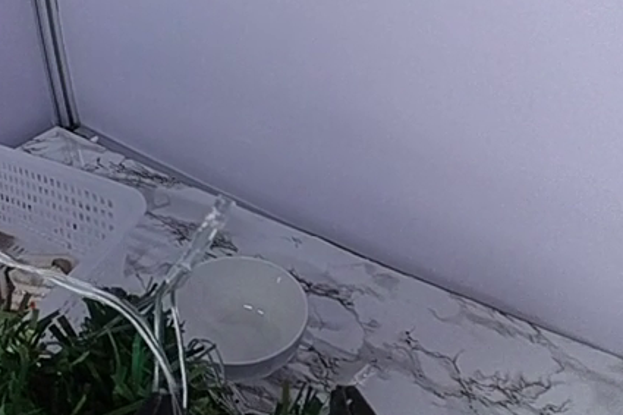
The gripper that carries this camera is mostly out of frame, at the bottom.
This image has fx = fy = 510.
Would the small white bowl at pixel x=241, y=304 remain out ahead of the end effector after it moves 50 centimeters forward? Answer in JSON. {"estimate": false}
